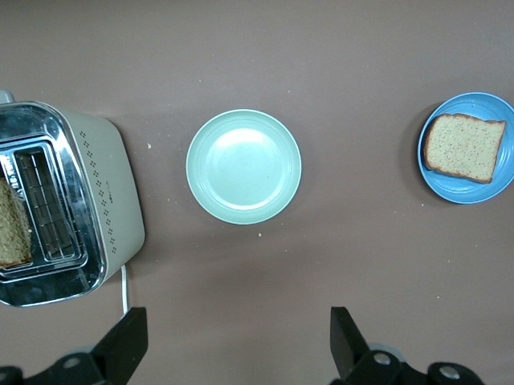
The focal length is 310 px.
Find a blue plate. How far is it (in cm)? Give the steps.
Position in the image: (484, 106)
Edges: (465, 93), (465, 203)
Size in the image = 203 - 93 = 110 px
Physical size ≈ 19.7 cm
Distance = focal length × physical size / size in the image = 310 × 19.7 / 110 = 55.5 cm
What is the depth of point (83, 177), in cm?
37.9
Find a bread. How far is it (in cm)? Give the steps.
Position in the image: (461, 147)
Edges: (454, 176), (469, 115)
Size in the image = √((469 - 454)² + (176 - 115)²) = 63 px
Physical size ≈ 10.9 cm
Distance = focal length × physical size / size in the image = 310 × 10.9 / 63 = 53.6 cm
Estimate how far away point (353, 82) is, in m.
0.550
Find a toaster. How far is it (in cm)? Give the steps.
Position in the image: (67, 170)
Edges: (72, 111), (72, 297)
Size in the image = 297 - 111 = 186 px
Physical size ≈ 23.8 cm
Distance = focal length × physical size / size in the image = 310 × 23.8 / 186 = 39.7 cm
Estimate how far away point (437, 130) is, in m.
0.543
